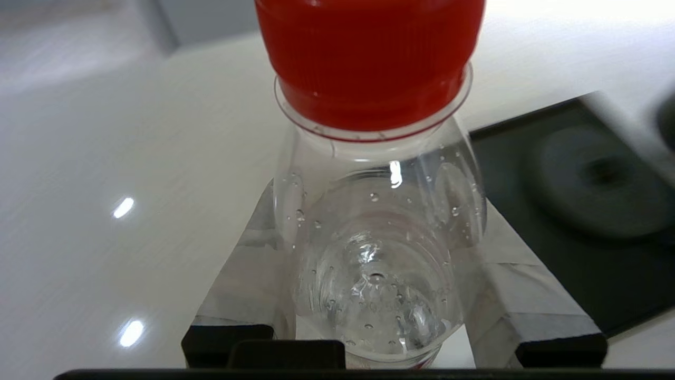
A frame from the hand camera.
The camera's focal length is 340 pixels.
Seen from the camera, the point at <60, 186> lies further off than the point at <144, 305> by about 79 mm.
The point at <254, 141> sits 447 mm from the camera.
Of the point at <474, 149> and the point at <87, 283>, nearest the camera position is the point at <87, 283>.
Looking through the camera, the point at <604, 173> is about 386 mm away.
The point at <522, 167> appears at a camera distance of 408 mm.
